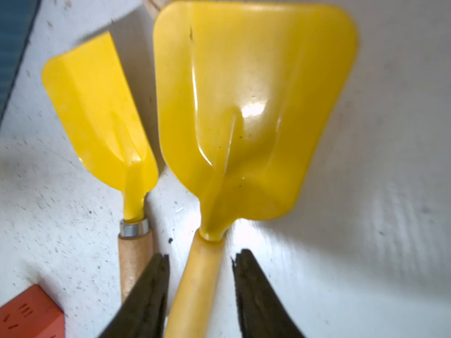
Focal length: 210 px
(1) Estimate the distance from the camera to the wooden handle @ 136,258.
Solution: ~131 millimetres.
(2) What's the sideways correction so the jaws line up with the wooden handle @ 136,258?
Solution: Left: 39 millimetres.
